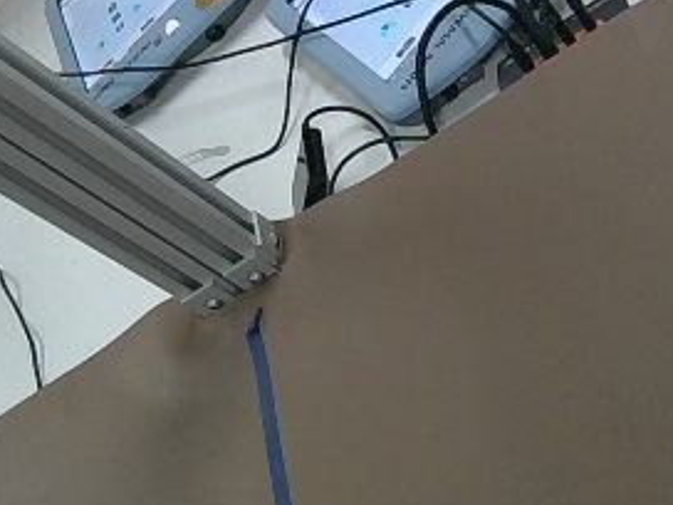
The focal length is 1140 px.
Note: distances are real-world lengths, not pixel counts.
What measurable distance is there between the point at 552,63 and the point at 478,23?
157 millimetres

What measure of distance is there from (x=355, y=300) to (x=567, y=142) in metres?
0.141

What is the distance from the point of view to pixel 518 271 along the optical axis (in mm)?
567

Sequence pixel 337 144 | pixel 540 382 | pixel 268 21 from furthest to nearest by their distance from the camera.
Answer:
1. pixel 268 21
2. pixel 337 144
3. pixel 540 382

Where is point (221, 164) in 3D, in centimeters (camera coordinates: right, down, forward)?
(-9.3, -7.0, 93.2)

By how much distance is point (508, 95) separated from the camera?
0.624 meters

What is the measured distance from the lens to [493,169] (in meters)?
0.607

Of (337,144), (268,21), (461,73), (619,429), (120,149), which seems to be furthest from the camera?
(268,21)

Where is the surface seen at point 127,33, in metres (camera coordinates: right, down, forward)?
(-0.189, -0.197, 1.053)

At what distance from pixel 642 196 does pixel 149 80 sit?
56.7 centimetres

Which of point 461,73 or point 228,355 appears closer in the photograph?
point 228,355

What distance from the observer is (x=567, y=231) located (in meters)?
0.560

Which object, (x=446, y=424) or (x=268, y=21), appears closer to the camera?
(x=446, y=424)

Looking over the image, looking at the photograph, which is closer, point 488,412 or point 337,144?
point 488,412

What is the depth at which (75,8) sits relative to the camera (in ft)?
3.717

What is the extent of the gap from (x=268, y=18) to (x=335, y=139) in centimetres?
13.7

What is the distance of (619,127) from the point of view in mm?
568

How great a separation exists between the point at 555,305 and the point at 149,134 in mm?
555

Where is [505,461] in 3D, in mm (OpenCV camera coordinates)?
(79, 97, 524)

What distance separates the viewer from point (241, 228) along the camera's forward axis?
644mm

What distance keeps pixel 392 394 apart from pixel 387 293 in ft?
0.197

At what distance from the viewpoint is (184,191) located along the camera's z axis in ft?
2.012

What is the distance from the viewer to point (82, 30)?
110.5cm
